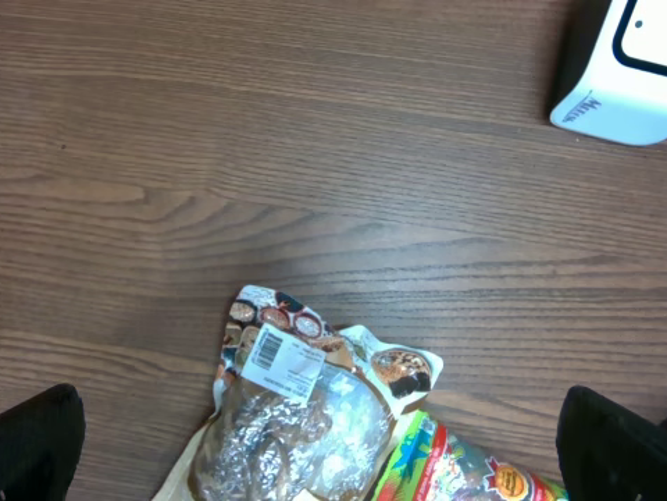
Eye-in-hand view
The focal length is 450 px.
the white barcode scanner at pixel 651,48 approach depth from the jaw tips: 25.6cm
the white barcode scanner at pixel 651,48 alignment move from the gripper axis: 22.3cm to the right, 6.4cm up
